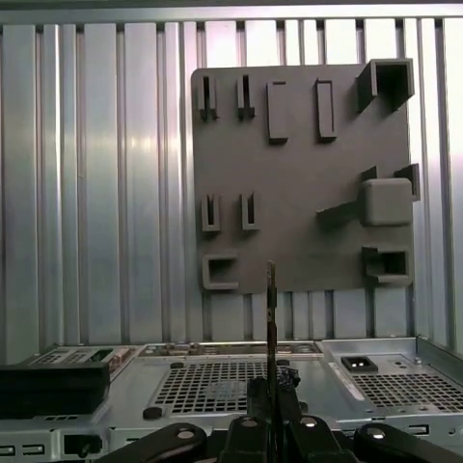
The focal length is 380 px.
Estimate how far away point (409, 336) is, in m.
0.371
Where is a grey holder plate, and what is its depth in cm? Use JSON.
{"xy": [290, 139], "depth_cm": 36.5}
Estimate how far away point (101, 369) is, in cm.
23.3
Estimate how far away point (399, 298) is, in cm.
37.1
